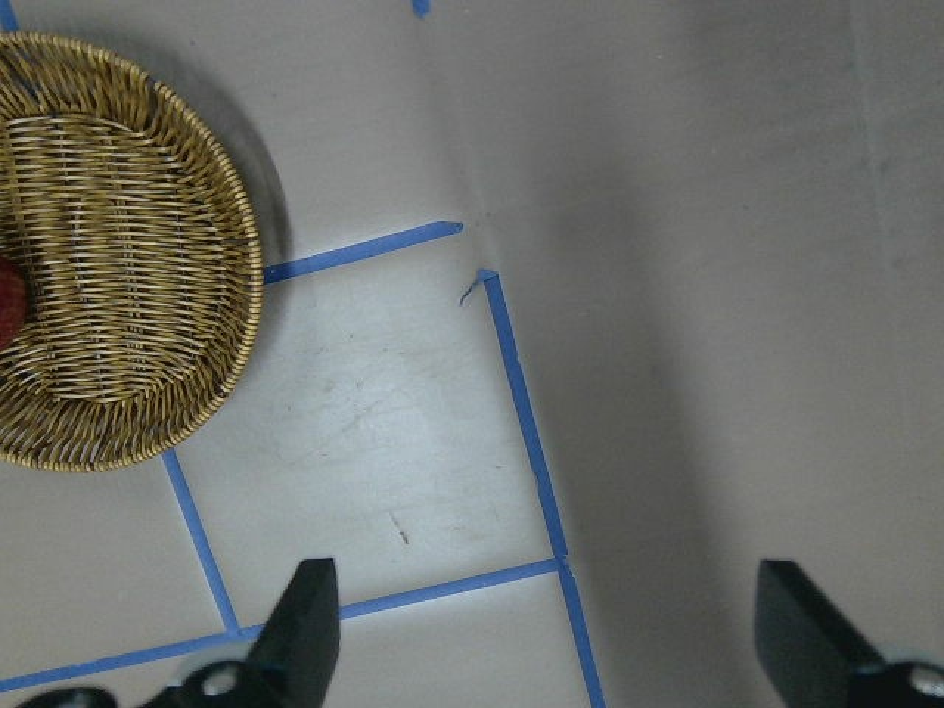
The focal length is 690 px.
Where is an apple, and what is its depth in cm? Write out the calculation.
Pixel: (11, 280)
Edge pixels: (13, 264), (13, 338)
Size in pixels = 338 - 264 = 74 px
Real size ≈ 4.4 cm
Depth = focal length · real size / size in pixels = 690 · 4.4 / 74 = 41.0 cm
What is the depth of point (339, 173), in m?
0.410
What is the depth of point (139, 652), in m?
0.491
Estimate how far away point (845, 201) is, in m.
0.410
